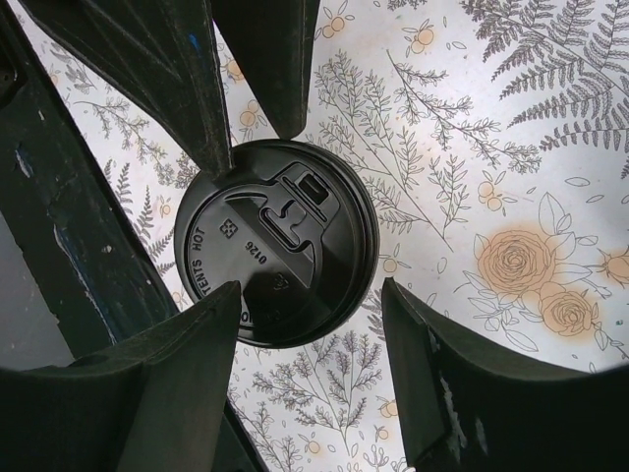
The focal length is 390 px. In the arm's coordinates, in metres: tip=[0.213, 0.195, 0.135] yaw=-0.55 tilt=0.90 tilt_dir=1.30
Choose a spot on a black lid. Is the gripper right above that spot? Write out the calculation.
Black lid: at (285, 226)
Going straight down, the gripper lands at: (311, 289)
Error right in the picture: about -0.009 m
Error up in the picture: about 0.025 m
Picture right, in the arm's axes = (cos(yaw), sin(yaw)) = (cos(-0.55), sin(-0.55)) = (0.853, -0.523)
Picture up, in the arm's axes = (-sin(yaw), cos(yaw)) = (0.523, 0.853)
Move = error right * picture right + error up * picture up = -0.009 * (0.853, -0.523) + 0.025 * (0.523, 0.853) = (0.005, 0.026) m
Goal = tip + move = (0.213, 0.195) + (0.005, 0.026) = (0.218, 0.221) m
Length of the move = sqrt(0.005^2 + 0.026^2) = 0.026 m
Lined up (within 0.02 m)? 0.026 >= 0.02, so no
